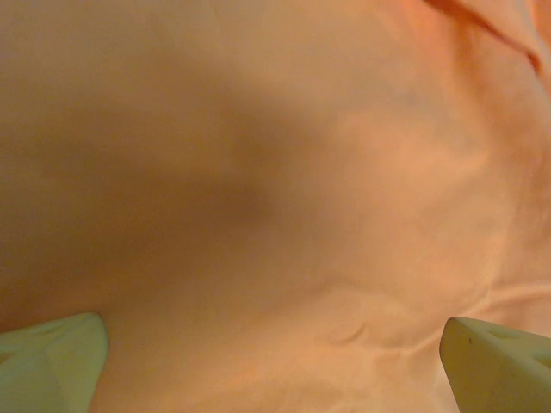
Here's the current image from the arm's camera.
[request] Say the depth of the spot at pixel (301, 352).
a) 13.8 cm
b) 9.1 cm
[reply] a
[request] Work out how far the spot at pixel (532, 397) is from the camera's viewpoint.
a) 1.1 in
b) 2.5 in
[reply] b
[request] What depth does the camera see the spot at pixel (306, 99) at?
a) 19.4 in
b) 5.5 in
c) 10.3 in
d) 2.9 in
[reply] b
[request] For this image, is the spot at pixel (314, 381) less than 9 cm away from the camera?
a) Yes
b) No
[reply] b
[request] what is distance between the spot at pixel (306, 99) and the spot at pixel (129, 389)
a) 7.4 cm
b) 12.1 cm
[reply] b
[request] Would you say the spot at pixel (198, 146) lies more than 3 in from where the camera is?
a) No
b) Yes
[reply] b
